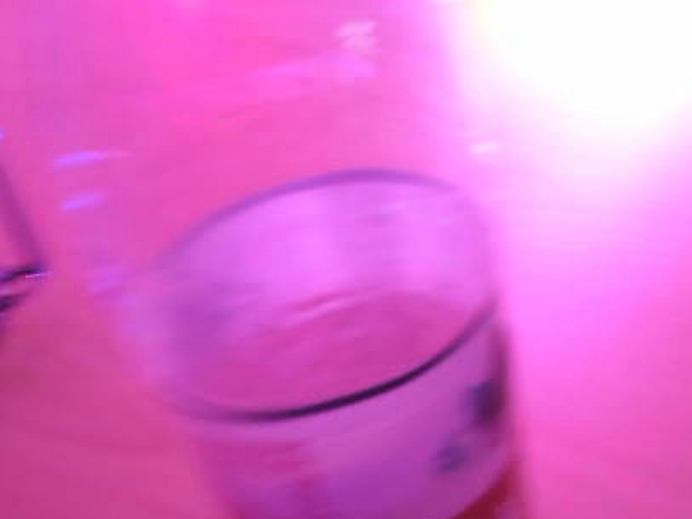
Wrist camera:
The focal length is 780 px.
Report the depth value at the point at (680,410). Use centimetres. Approximately 25.5 centimetres.
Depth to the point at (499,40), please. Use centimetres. Approximately 52.1 centimetres.
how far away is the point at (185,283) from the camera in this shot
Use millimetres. Approximately 146 millimetres.
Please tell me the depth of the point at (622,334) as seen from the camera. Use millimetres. Approximately 288 millimetres.
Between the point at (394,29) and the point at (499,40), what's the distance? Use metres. Approximately 0.088 metres.
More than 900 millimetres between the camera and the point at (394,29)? No.
